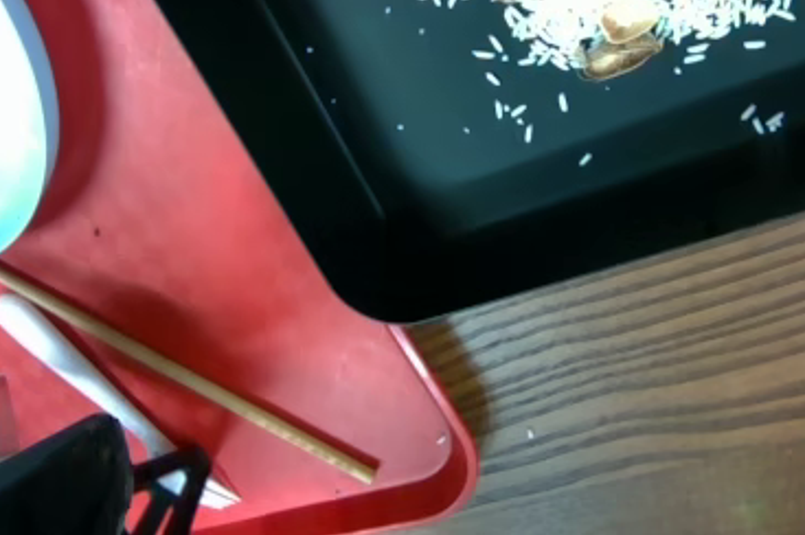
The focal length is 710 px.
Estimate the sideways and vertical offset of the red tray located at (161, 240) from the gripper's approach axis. 13.4 centimeters to the left, 7.5 centimeters down
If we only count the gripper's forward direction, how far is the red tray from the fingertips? 19.7 centimeters
